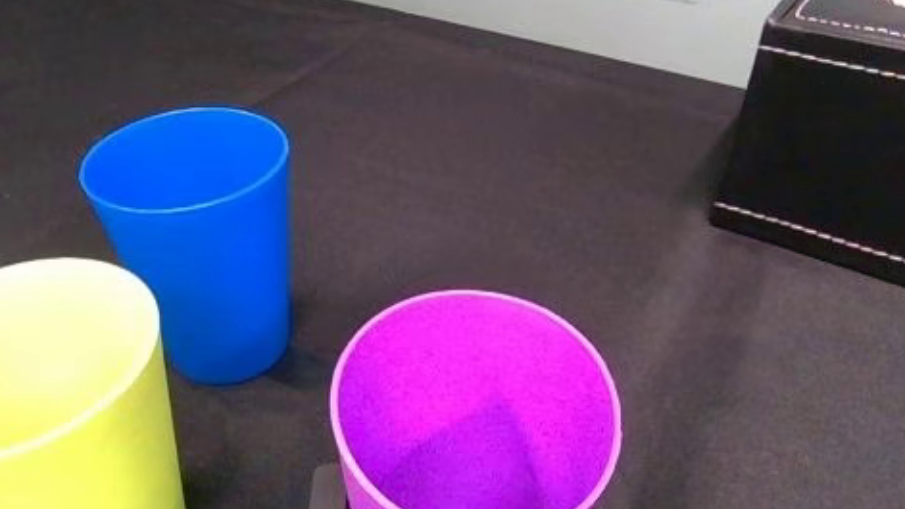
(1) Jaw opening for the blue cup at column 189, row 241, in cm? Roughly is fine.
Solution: The blue cup at column 189, row 241: about 5 centimeters.
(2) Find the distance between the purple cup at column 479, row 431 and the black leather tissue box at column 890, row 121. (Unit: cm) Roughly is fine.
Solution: They're about 21 centimeters apart.
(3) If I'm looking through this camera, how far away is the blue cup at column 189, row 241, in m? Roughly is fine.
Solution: Around 0.22 meters.
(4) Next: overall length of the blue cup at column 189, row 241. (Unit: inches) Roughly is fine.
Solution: It's about 4 inches long.
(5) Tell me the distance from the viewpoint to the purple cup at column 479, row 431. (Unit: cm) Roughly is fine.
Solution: Depth: 18 centimeters.
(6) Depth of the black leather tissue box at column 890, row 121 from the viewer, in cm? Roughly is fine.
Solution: That's 28 centimeters.
